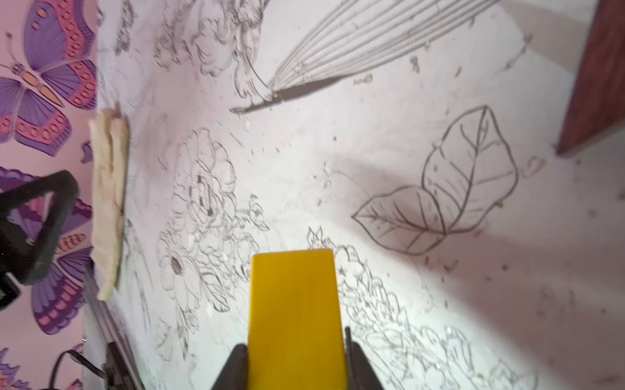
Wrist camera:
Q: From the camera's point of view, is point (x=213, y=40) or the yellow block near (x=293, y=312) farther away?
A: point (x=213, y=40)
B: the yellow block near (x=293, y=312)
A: A: point (x=213, y=40)
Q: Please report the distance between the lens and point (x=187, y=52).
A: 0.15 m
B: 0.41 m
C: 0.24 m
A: C: 0.24 m
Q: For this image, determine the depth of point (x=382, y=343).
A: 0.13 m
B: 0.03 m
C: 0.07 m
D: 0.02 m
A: A: 0.13 m
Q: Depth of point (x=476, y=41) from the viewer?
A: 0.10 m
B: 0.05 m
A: A: 0.10 m
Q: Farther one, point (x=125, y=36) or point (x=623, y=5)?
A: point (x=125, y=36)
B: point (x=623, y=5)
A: A: point (x=125, y=36)
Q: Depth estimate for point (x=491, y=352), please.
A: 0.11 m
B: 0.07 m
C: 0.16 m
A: A: 0.11 m
